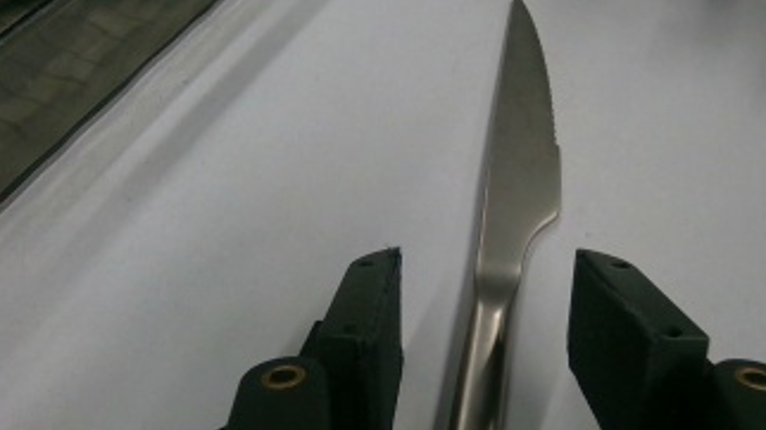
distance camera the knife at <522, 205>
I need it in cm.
Roughly 14.1 cm

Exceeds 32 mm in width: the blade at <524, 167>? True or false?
False

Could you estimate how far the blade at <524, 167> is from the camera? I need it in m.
Roughly 0.148 m

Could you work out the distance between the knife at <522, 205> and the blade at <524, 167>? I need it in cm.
Roughly 1.3 cm

